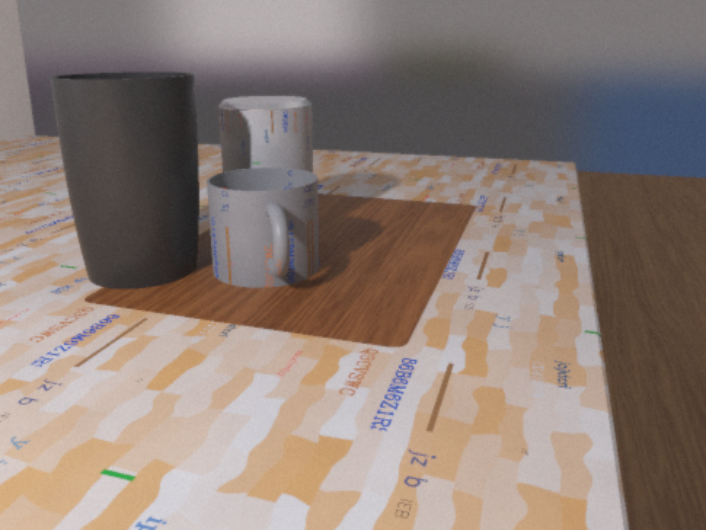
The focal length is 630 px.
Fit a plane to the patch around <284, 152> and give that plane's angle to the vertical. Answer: 0 degrees
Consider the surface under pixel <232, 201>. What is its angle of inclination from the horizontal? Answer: 90 degrees
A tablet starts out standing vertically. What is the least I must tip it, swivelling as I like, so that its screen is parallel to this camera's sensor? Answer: 20 degrees
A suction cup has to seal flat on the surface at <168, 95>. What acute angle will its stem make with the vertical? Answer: 90 degrees
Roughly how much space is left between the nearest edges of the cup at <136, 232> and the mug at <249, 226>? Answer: 0.7 centimeters
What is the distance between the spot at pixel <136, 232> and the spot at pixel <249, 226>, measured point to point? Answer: 7.1 centimeters
